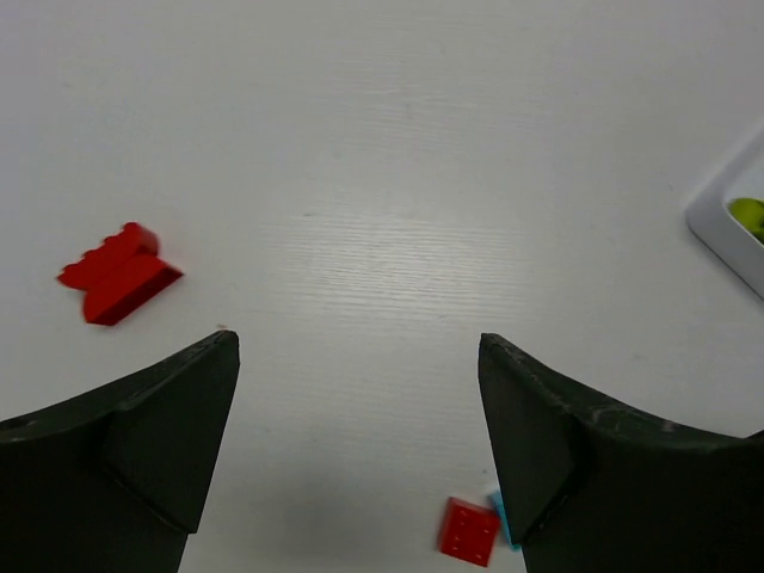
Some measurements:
[request] To correct an aim that landed on the red sloped lego seen at (x=119, y=272) when the lime green lego seen at (x=749, y=216) was the target, which way in the image should it move, left or right?
[reply] Right.
[request] To pan the camera from the lime green lego seen at (x=749, y=216) toward the red sloped lego seen at (x=119, y=272), which way should it not turn, left or right?
[reply] Right.
